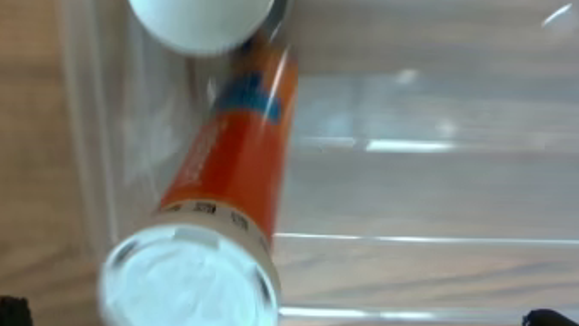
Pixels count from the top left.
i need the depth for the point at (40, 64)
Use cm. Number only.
22
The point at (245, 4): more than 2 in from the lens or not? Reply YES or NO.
YES.
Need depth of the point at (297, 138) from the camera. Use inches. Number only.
9
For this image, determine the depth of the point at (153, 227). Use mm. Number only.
91
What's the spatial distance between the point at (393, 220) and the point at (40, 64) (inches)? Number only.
6
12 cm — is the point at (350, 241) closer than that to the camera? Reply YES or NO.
NO.
